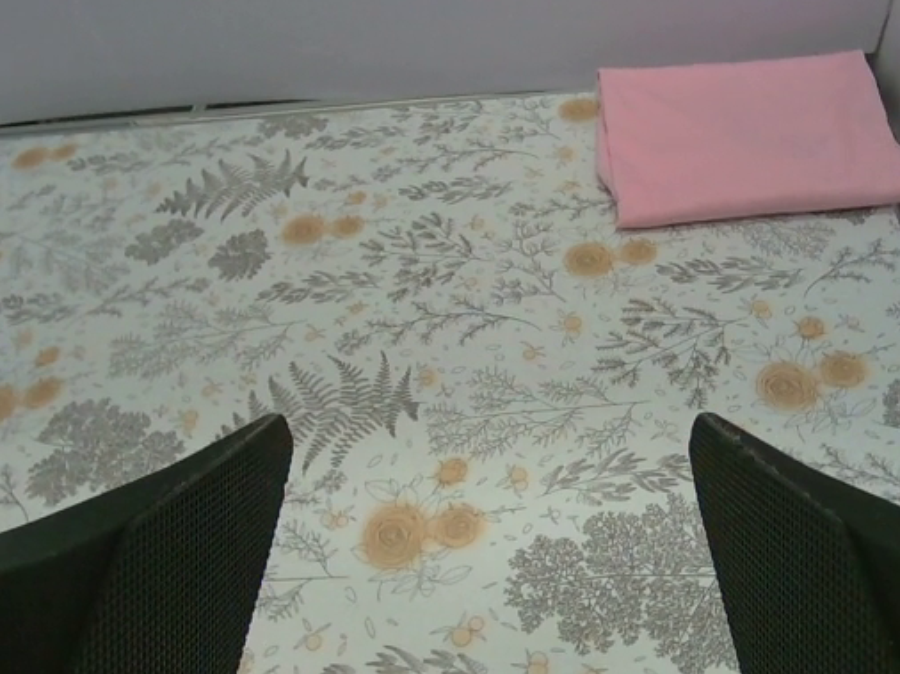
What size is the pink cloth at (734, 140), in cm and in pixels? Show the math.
Actual span ≈ 23.9 cm
Opposite edges: (598, 150), (889, 129)
Span in pixels = sqrt((889 - 598)^2 + (150 - 129)^2) = 292 px
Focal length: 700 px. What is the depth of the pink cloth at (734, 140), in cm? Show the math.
Distance = focal length * actual span / span in pixels = 700 * 23.9 / 292 = 57.3 cm
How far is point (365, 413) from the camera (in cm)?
50.5
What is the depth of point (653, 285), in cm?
54.0
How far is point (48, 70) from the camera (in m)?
0.781
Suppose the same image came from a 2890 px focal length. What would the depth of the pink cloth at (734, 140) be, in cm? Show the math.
Distance = focal length * actual span / span in pixels = 2890 * 23.9 / 292 = 236.5 cm
